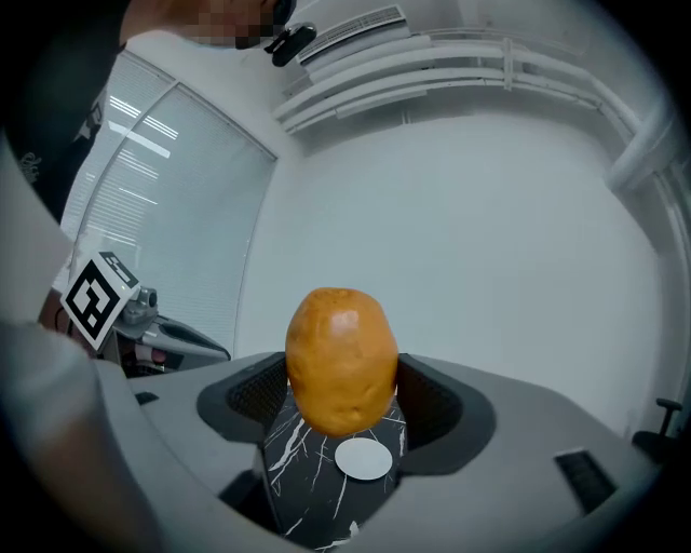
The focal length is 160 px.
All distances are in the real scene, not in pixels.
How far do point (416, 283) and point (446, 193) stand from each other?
574 mm

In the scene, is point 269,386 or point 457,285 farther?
point 457,285

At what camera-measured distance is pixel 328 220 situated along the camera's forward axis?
1188mm

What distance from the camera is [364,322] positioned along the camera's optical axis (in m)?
0.078

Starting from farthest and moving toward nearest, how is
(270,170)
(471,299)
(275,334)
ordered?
1. (270,170)
2. (275,334)
3. (471,299)

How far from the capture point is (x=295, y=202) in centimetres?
143.2

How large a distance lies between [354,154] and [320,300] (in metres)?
1.573

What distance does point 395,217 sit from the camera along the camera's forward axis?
3.108 ft

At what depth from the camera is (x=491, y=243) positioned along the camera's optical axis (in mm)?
662

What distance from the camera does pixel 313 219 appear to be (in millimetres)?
1263

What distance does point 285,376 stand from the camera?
0.252 feet

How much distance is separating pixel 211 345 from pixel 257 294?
118.4 cm

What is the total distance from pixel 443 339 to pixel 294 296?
0.989 m

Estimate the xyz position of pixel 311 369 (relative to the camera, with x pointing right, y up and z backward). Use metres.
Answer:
(-0.015, -0.043, -0.066)

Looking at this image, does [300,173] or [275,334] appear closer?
[275,334]

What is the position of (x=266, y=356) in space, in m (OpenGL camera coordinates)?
(-0.041, -0.043, -0.074)

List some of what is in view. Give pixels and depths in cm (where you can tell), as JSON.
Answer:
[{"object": "plate", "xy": [365, 457]}, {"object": "food", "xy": [341, 360], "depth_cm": 6.7}]

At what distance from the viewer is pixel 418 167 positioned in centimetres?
93.9
